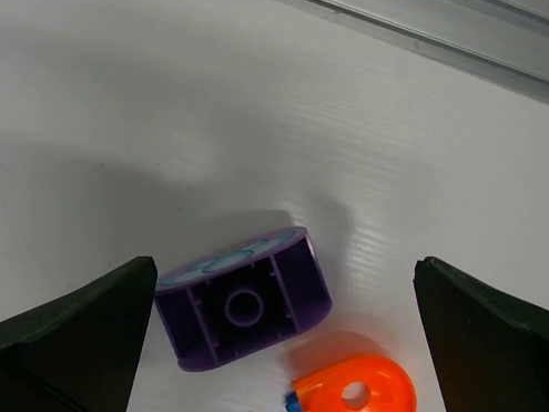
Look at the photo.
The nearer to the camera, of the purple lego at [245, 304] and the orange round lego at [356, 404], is the purple lego.
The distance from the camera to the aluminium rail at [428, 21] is 0.19 m.
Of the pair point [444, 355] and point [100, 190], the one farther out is point [100, 190].
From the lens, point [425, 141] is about 0.19 m away.
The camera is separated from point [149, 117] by 0.18 m.
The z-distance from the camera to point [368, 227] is 0.19 m.
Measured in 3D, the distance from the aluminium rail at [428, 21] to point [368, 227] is 0.10 m.
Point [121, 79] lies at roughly 0.18 m from the camera.
